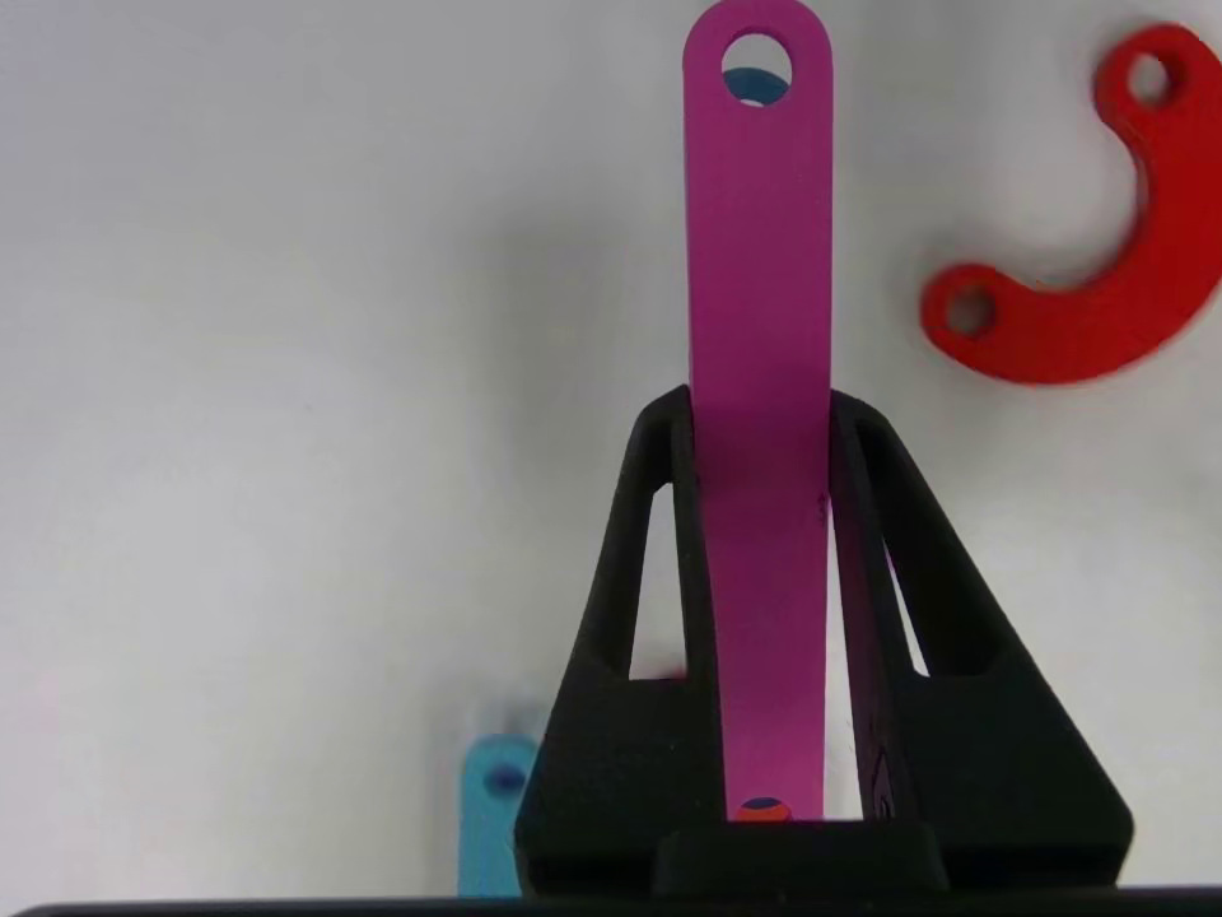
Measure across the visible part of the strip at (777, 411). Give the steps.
True size: about 2.0 cm
Opposite edges: (693, 411), (830, 411)
Size in the image = 830 - 693 = 137 px
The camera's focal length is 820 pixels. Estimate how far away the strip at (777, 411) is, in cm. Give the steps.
Distance from the camera = focal length * true size / size in the image = 820 * 2.0 / 137 = 12.0 cm
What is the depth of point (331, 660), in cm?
18.3
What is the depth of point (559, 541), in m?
0.17
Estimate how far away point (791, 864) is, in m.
0.06
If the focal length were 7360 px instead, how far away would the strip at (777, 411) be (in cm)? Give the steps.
Distance from the camera = focal length * true size / size in the image = 7360 * 2.0 / 137 = 107.4 cm
